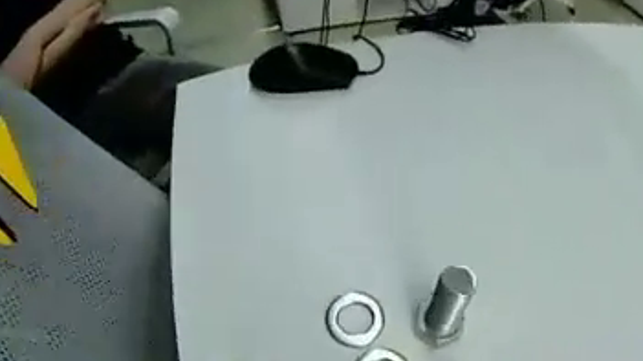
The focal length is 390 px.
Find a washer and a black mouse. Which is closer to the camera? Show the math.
Washer: pixel (358, 339), depth ~ 22.7 cm
Black mouse: pixel (292, 68), depth ~ 37.0 cm
Compare the depths: 22.7 < 37.0
Closer: washer
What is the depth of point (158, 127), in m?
0.68
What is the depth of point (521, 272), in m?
0.25
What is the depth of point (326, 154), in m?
0.32
